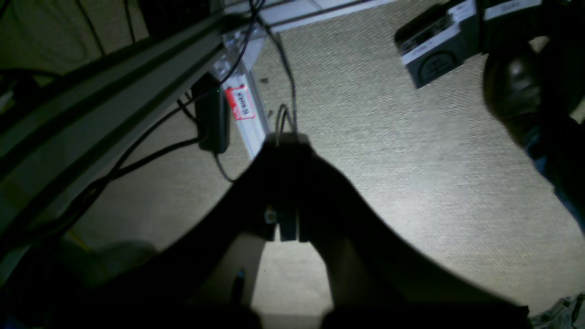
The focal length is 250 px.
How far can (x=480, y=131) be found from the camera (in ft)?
2.11

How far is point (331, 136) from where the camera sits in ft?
2.26

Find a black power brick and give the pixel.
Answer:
[211,116]

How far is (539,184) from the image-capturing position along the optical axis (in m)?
0.72

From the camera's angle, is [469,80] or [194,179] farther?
[194,179]

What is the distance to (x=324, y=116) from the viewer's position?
0.66 m

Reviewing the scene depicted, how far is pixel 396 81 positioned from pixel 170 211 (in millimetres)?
863

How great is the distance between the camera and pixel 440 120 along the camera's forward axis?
2.091 feet

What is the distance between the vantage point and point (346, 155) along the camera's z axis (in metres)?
0.72

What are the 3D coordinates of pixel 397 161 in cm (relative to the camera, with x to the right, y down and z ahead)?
(29.7, -0.9, 71.4)

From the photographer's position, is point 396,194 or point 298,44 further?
point 396,194

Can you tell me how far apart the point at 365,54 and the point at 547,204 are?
742 millimetres

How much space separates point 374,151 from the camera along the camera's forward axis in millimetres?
703

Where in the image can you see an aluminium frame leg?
(244, 114)

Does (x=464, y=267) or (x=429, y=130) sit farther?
(x=464, y=267)

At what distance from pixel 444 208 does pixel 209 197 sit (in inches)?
30.65

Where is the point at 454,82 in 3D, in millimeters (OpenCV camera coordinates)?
(379, -192, 584)

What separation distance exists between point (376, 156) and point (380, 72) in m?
0.23

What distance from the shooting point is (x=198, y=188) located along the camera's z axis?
84.8 cm
